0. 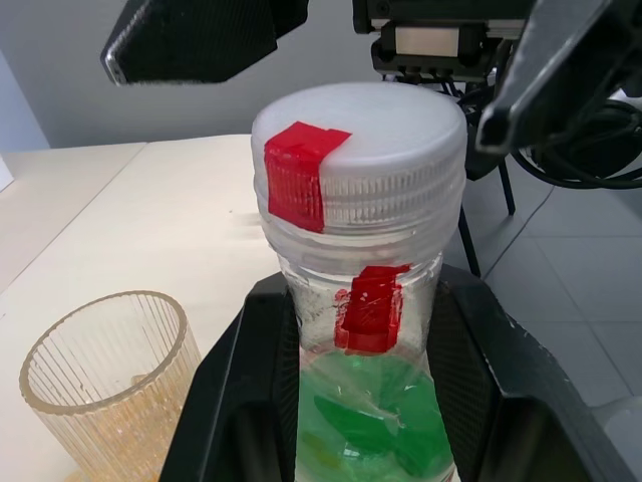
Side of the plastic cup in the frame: left.
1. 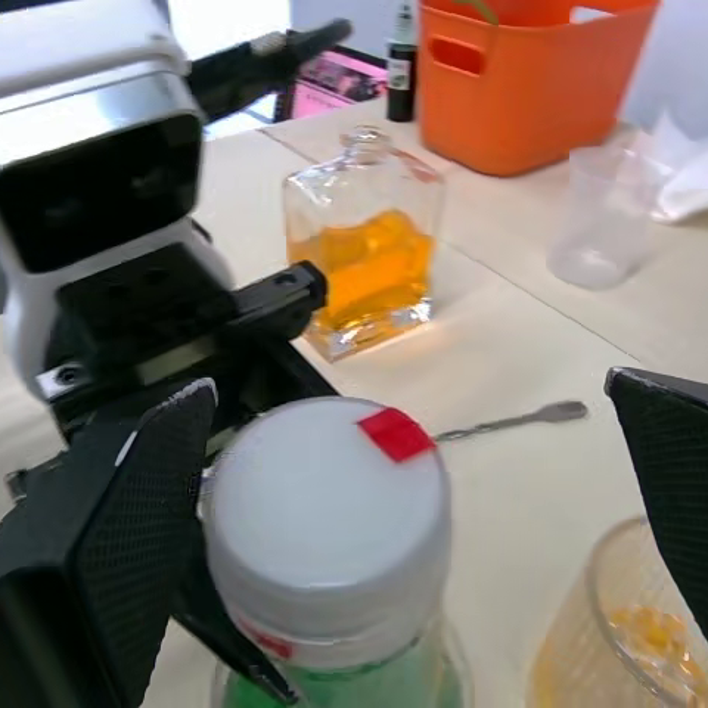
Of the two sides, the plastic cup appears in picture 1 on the right.
